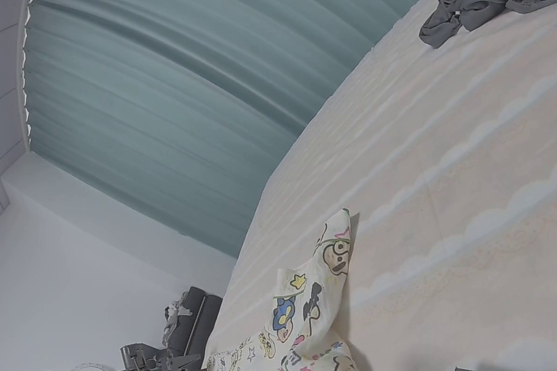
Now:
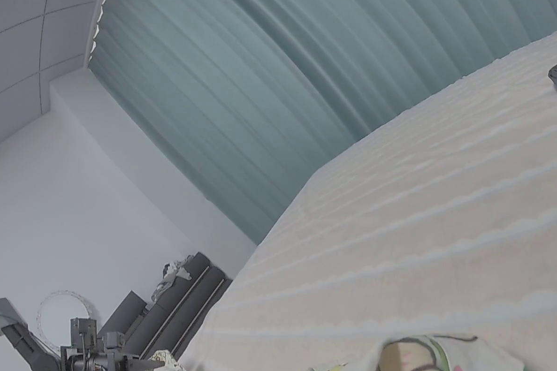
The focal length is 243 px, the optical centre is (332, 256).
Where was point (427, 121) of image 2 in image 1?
[340, 108]
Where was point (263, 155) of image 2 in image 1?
[218, 178]
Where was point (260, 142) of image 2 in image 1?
[211, 167]
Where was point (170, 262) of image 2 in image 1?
[168, 304]
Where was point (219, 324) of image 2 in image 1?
[216, 350]
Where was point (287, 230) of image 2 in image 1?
[250, 248]
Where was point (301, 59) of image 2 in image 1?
[221, 79]
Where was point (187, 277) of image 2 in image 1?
[188, 313]
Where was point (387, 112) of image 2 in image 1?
[317, 102]
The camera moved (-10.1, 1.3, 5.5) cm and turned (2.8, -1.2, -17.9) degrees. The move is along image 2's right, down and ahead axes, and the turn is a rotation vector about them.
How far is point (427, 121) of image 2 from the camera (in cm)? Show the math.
Same point in image 1: (340, 108)
Lens distortion: too large to triangulate
Depth: about 58.8 cm
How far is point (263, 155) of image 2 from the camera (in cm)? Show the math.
Same point in image 1: (218, 178)
Lens distortion: too large to triangulate
Depth: about 173.2 cm
